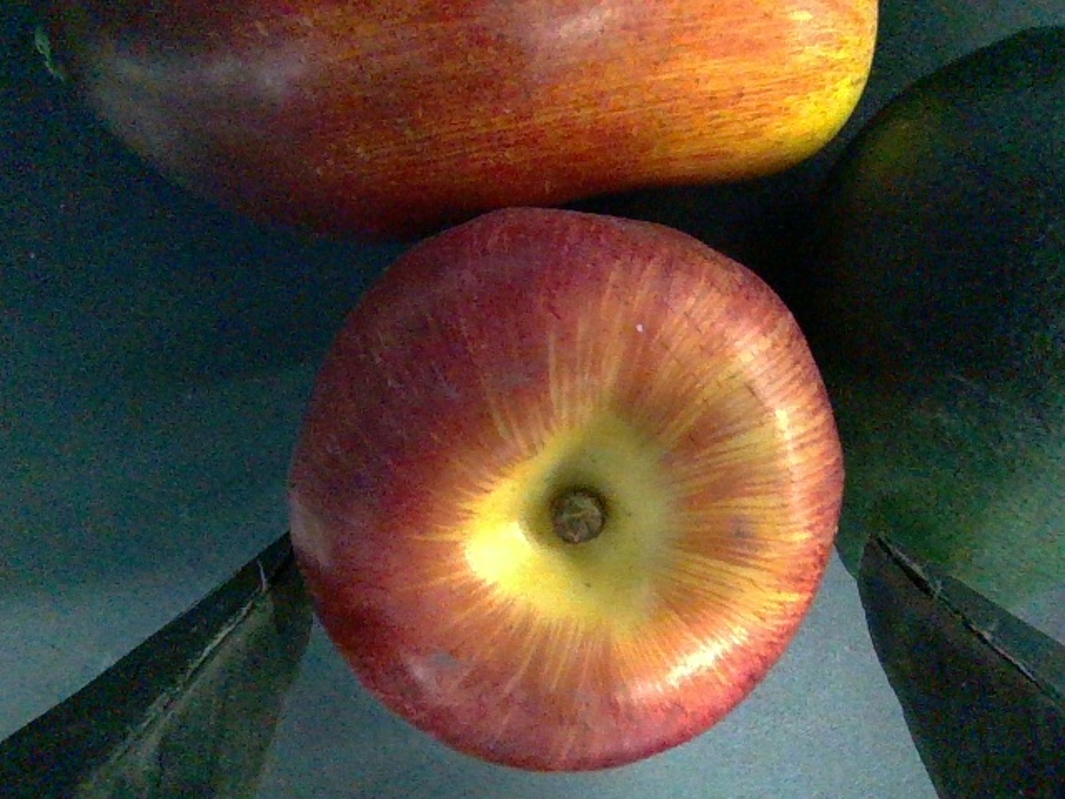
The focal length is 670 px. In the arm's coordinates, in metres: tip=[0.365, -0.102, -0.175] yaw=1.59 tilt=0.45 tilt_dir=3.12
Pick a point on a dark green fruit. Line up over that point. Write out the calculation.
Dark green fruit: pixel (959, 318)
Where the gripper would land: (585, 556)
Offset right in the image ~ 0.047 m
Offset up in the image ~ 0.036 m
Image right, in the arm's axes = (cos(yaw), sin(yaw)) = (cos(1.59), sin(1.59)) = (-0.019, 1.000)
Image up, in the arm's axes = (-sin(yaw), cos(yaw)) = (-1.000, -0.019)
Move = offset right * image right + offset up * image up = 0.047 * (-0.019, 1.000) + 0.036 * (-1.000, -0.019) = (-0.037, 0.046) m
Goal = tip + move = (0.365, -0.102) + (-0.037, 0.046) = (0.328, -0.056) m
Length of the move = sqrt((-0.037)**2 + 0.046**2) = 0.059 m
Lined up before moving (within 0.02 m)? 0.059 >= 0.02, so no
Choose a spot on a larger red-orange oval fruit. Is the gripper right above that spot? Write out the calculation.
Larger red-orange oval fruit: pixel (466, 99)
Where the gripper would land: (585, 556)
Offset right in the image ~ -0.017 m
Offset up in the image ~ 0.061 m
Image right, in the arm's axes = (cos(yaw), sin(yaw)) = (cos(1.59), sin(1.59)) = (-0.019, 1.000)
Image up, in the arm's axes = (-sin(yaw), cos(yaw)) = (-1.000, -0.019)
Move = offset right * image right + offset up * image up = -0.017 * (-0.019, 1.000) + 0.061 * (-1.000, -0.019) = (-0.061, -0.018) m
Goal = tip + move = (0.365, -0.102) + (-0.061, -0.018) = (0.304, -0.120) m
Length of the move = sqrt((-0.061)**2 + (-0.018)**2) = 0.064 m
Lined up (within 0.02 m)? 0.064 >= 0.02, so no
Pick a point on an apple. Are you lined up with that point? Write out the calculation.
Apple: pixel (566, 493)
Where the gripper would land: (585, 556)
Offset right in the image ~ -0.005 m
Offset up in the image ~ 0.015 m
Image right, in the arm's axes = (cos(yaw), sin(yaw)) = (cos(1.59), sin(1.59)) = (-0.019, 1.000)
Image up, in the arm's axes = (-sin(yaw), cos(yaw)) = (-1.000, -0.019)
Move = offset right * image right + offset up * image up = -0.005 * (-0.019, 1.000) + 0.015 * (-1.000, -0.019) = (-0.015, -0.005) m
Goal = tip + move = (0.365, -0.102) + (-0.015, -0.005) = (0.350, -0.107) m
Length of the move = sqrt((-0.015)**2 + (-0.005)**2) = 0.016 m
Lined up (within 0.02 m)? 0.016 < 0.02, so yes
